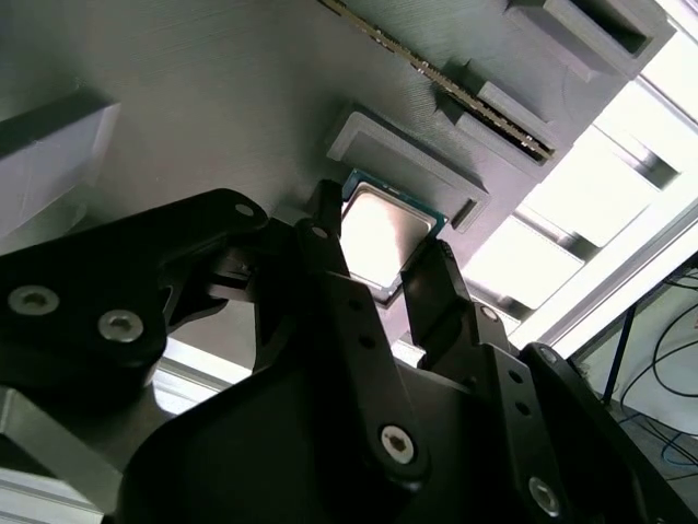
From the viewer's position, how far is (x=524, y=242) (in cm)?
18.3

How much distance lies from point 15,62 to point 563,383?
0.19 meters

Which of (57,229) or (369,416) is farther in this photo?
(57,229)

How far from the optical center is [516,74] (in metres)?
0.14

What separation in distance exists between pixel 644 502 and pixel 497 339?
0.04m

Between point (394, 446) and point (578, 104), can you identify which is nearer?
point (394, 446)

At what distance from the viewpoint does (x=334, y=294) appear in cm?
8.9

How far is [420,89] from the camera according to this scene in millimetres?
142

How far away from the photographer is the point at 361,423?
0.207 feet

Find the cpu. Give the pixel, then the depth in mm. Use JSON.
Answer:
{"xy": [382, 224], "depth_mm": 150}

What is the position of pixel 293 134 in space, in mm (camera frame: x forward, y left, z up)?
(150, 19, 45)

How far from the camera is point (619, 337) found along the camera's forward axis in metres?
1.09

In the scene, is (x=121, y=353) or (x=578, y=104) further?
(x=578, y=104)

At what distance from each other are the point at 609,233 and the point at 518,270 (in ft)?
0.13

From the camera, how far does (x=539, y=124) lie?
127mm

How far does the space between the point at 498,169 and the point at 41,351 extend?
0.473 ft

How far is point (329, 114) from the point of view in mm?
147

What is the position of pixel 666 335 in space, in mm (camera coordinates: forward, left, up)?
(1146, -849, -196)
